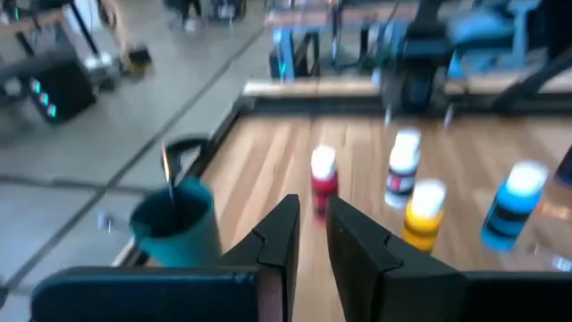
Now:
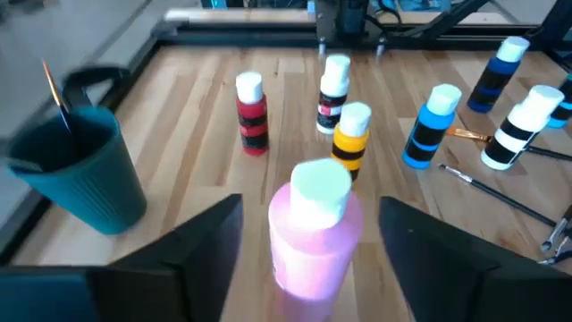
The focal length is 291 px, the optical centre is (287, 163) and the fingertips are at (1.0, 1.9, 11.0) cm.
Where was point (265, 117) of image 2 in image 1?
[337, 190]
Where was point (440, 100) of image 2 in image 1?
[521, 182]
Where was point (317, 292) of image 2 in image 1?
out of view
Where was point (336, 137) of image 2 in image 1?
[408, 214]
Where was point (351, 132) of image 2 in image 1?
[425, 212]
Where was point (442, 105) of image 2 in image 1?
[525, 188]
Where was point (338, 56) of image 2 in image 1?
[409, 133]
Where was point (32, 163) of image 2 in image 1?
[146, 228]
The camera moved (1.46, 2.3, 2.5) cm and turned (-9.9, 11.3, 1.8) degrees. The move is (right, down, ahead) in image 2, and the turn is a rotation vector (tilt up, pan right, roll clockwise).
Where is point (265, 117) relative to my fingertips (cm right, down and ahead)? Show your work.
Same point in image 1: (337, 190)
Lens distortion: small
Corrected for the turn = (337, 190) rotated by (9.9, -11.3, -1.8) degrees = (279, 139)
Parallax in y = 139 - 117 = 22 px
Pixels from centre = 139 - 163 = -24 px
Depth = (focal length * move down - pixels from centre * move ahead) / parallax = (291 * 2.3 - (-24) * 2.5) / 22 = (669.3 - (-60)) / 22 = 729.3 / 22 = 33.1 cm
Right of the camera = (x - centre x) * depth / focal length = (265 - 287) * 33.1 / 291 = -2.5 cm
Down from the camera = (y - centre y) * depth / focal length = (117 - 163) * 33.1 / 291 = -5.2 cm
From the fingertips = (right, down, depth) - fingertips = (-2.5, -5.2, 33.1) - (1.0, 1.9, 11.0) = (-3.5, -7.1, 22.1) cm
Between the fingers? no
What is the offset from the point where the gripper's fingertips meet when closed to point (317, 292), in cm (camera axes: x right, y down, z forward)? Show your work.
Same point in image 1: out of view, so can't triangulate
Estimated depth ~ 15.1 cm
Right of the camera = (x - centre x) * depth / focal length = (317 - 287) * 15.1 / 291 = 1.6 cm
Down from the camera = (y - centre y) * depth / focal length = (292 - 163) * 15.1 / 291 = 6.7 cm
From the fingertips = (right, down, depth) - fingertips = (1.6, 6.7, 15.1) - (1.0, 1.9, 11.0) = (0.6, 4.8, 4.1) cm
Between the fingers? no
